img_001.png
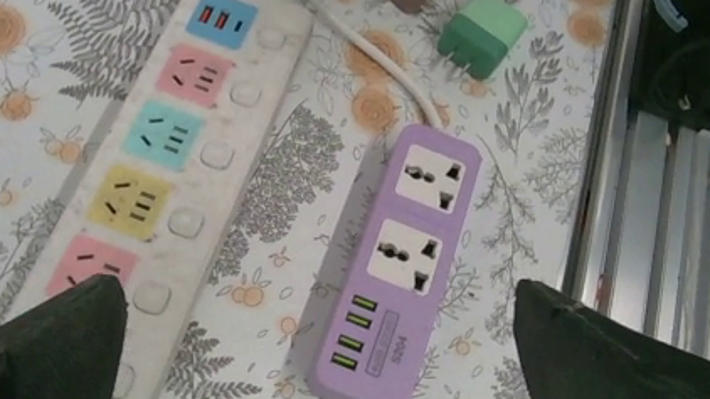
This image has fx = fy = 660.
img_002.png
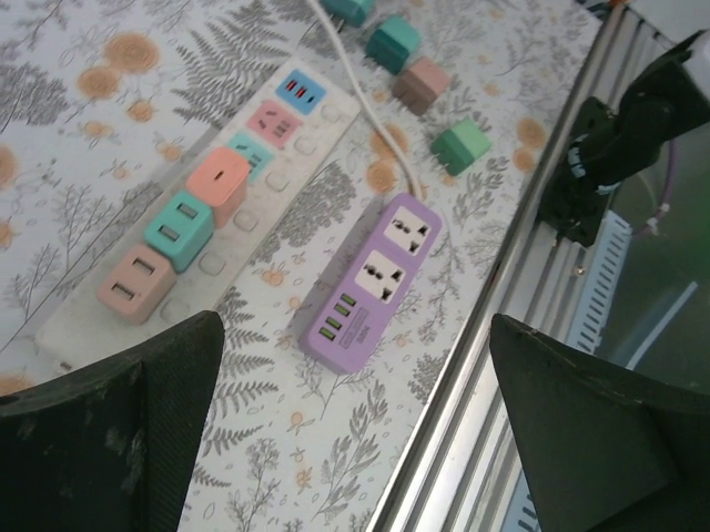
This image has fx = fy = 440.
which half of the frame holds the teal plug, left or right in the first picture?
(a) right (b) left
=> a
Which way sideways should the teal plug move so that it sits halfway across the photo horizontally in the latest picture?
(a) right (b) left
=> a
